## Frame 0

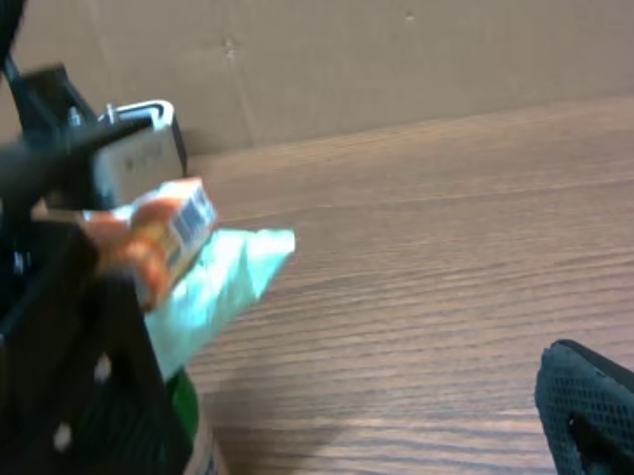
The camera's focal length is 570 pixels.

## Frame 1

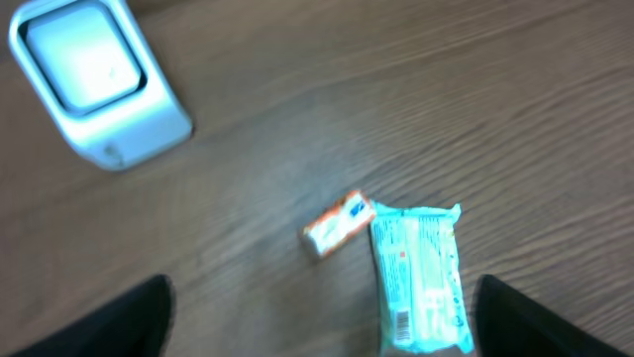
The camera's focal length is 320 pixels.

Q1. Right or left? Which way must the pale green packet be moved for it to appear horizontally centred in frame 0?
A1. right

